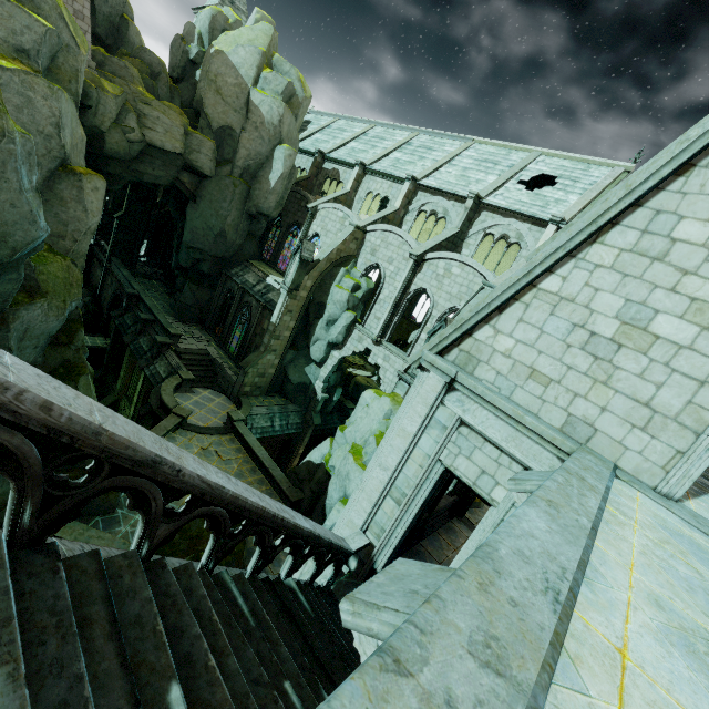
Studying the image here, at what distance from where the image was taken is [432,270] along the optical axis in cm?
2311

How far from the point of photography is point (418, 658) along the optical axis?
1354mm

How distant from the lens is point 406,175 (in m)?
29.1

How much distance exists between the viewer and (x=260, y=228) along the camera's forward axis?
101ft

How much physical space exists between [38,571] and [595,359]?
23.1 ft

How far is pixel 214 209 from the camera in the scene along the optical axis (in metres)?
27.8

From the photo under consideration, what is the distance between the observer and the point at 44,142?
13.0m

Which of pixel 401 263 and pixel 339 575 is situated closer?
pixel 339 575

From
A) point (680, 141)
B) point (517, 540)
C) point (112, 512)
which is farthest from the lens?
point (112, 512)

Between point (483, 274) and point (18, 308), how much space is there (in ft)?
68.5

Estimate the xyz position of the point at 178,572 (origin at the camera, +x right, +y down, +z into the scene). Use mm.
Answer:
(-1829, 2268, 3693)

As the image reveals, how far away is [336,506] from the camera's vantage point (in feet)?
52.5

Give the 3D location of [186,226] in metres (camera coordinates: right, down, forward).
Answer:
(-13.77, -10.50, 29.08)

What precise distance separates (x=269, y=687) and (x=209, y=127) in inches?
1271

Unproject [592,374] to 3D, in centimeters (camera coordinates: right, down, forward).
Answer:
(386, 33, 576)

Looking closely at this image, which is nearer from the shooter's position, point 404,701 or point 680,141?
point 404,701

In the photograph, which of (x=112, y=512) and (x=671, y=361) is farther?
(x=112, y=512)

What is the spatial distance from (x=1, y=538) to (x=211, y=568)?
2.41m

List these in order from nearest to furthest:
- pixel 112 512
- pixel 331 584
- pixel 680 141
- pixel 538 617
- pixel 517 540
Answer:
pixel 538 617 < pixel 517 540 < pixel 680 141 < pixel 331 584 < pixel 112 512

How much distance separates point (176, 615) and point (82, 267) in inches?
716

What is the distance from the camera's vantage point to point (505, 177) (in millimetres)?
25453

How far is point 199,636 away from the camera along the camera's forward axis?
304 centimetres

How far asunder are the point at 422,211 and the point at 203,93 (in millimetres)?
18318
